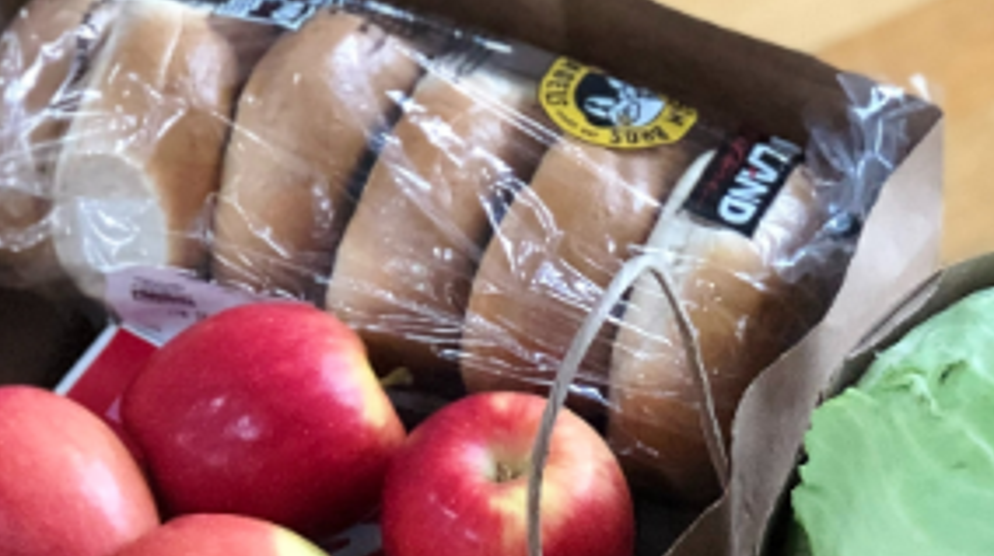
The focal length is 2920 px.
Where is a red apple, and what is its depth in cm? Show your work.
Position in the image: (267, 421)
Edge pixels: (127, 393), (400, 445)
Apparent span = √((400 − 127)² + (445 − 393)²) = 278 px
Actual span ≈ 8.5 cm
Distance = focal length × actual span / apparent span = 2920 × 8.5 / 278 = 89.3 cm
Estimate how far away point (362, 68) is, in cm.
94.5
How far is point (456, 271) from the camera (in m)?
0.933
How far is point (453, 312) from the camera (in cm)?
93.6
